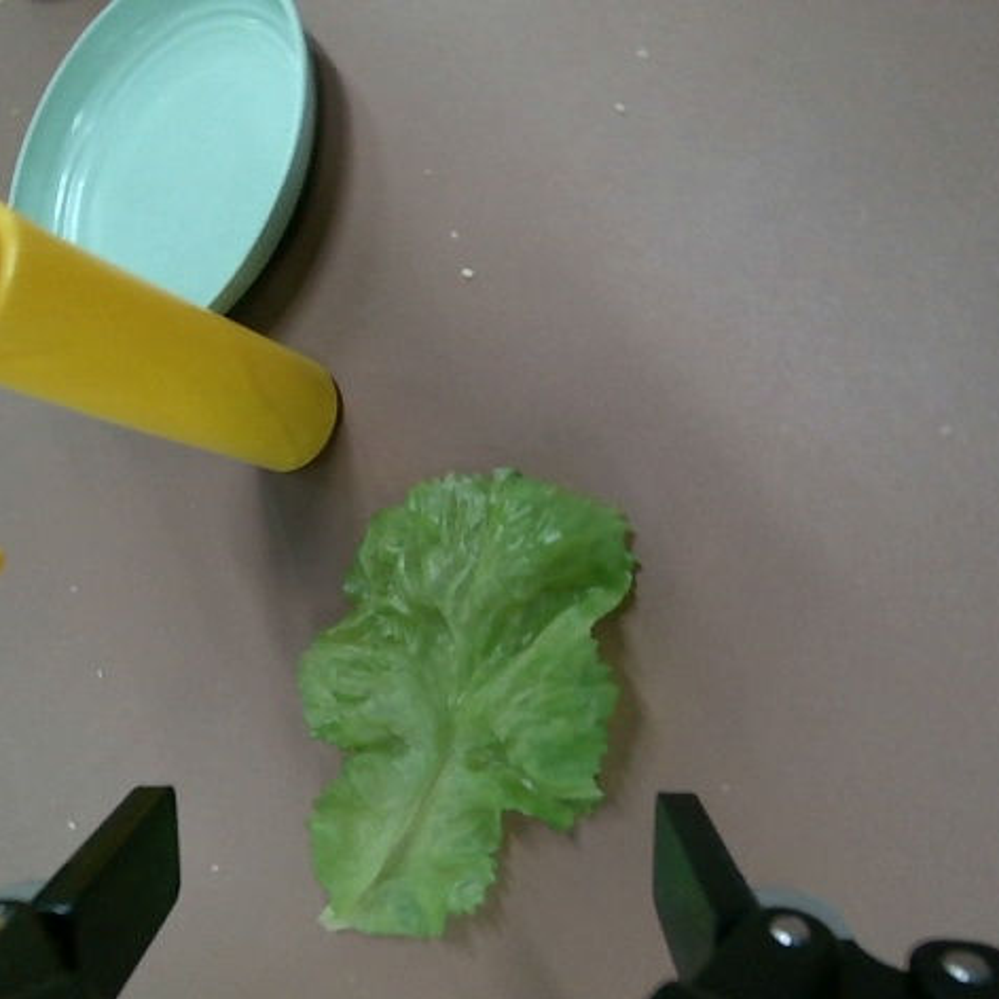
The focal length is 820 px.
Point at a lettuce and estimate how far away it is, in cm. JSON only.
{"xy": [464, 688], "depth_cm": 26.2}
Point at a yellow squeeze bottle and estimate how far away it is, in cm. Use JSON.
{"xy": [9, 305], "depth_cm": 20.7}
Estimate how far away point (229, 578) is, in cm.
33.7
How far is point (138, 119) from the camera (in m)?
0.41
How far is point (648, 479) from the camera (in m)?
0.26
